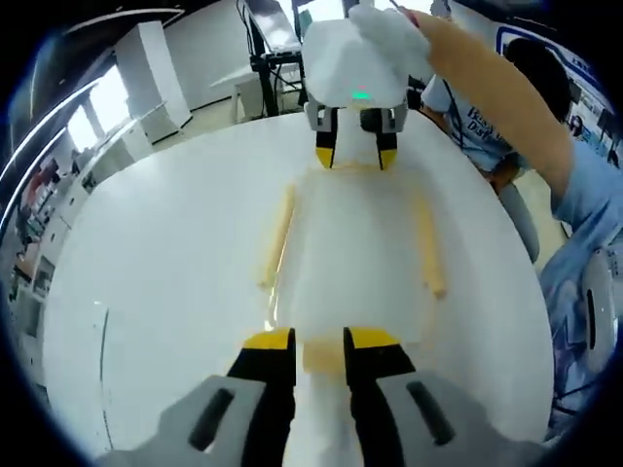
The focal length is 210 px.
> How far from the camera would you say the spot at x=309, y=375 is?
roughly 12.8 cm
> How far from the camera would you say the spot at x=221, y=309 is?
roughly 16.4 cm
> How far from the camera would you say the spot at x=215, y=288 is?
roughly 17.8 cm
> How far from the camera would you say the spot at x=194, y=377 is?
roughly 12.5 cm
> How far from the camera would you say the spot at x=230, y=200 is?
roughly 25.2 cm
> How far from the camera would you say the spot at x=335, y=63 is?
roughly 9.5 cm
